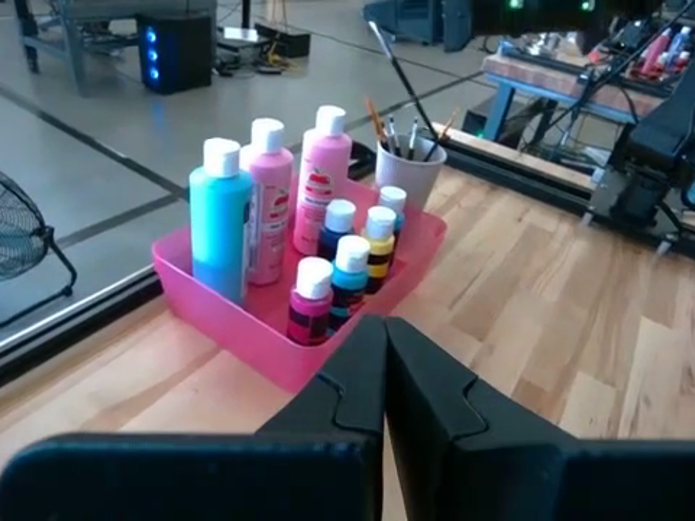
Compute the depth of the spot at pixel (28, 246) in camera coordinates. Report lengths in meters. around 1.34 m
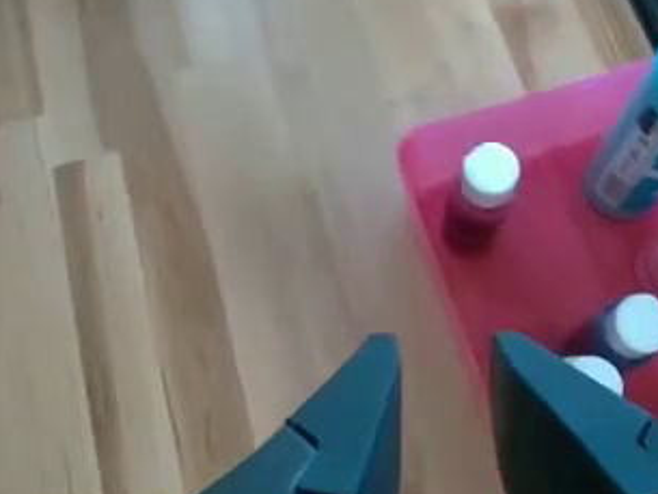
Compute the depth of the spot at pixel (367, 188) in camera coordinates. Report lengths in meters. around 0.44 m
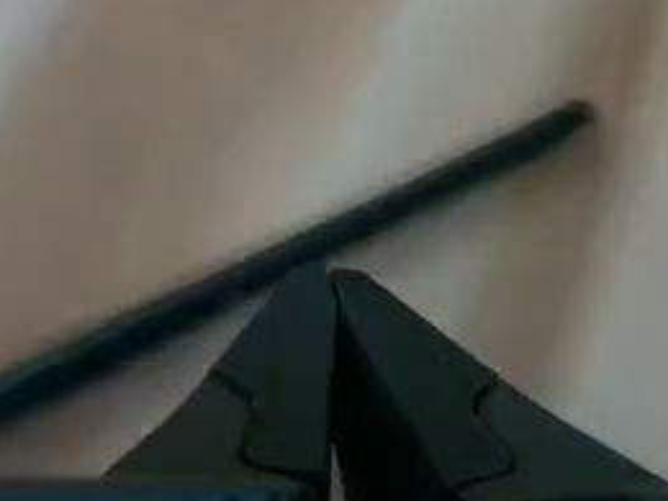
Compute the depth of the spot at pixel (250, 186) in camera coordinates. Report lengths in meters. around 0.11 m
